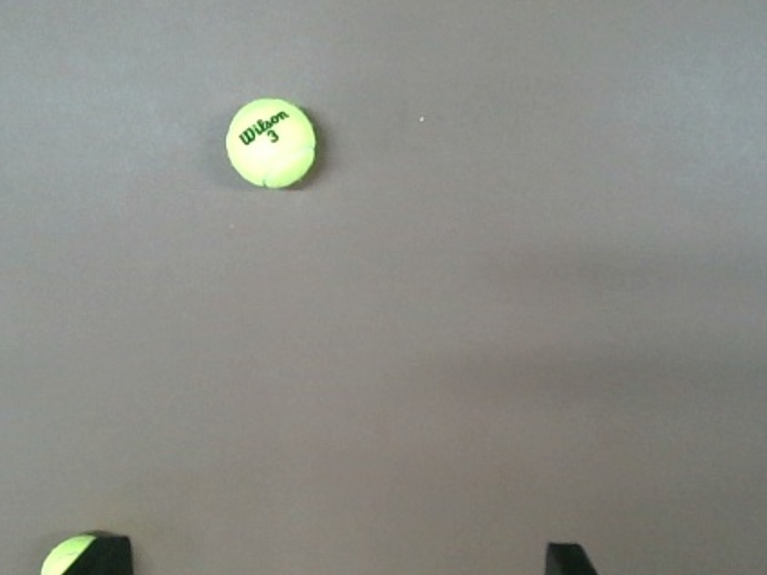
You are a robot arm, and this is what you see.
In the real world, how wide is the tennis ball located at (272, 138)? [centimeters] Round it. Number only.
7
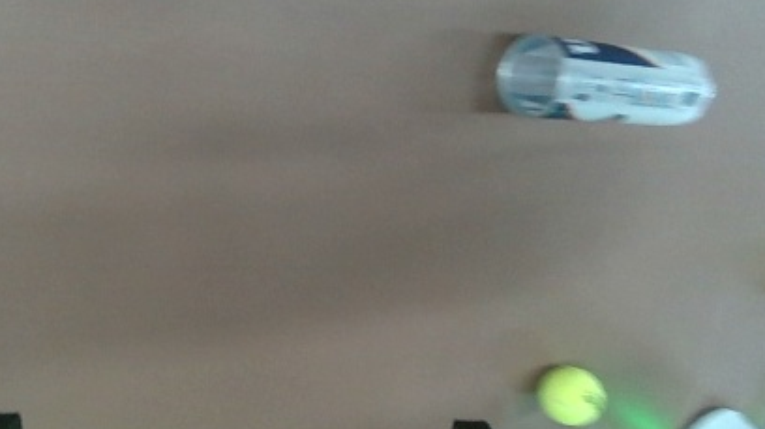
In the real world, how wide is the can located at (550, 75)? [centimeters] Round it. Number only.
7
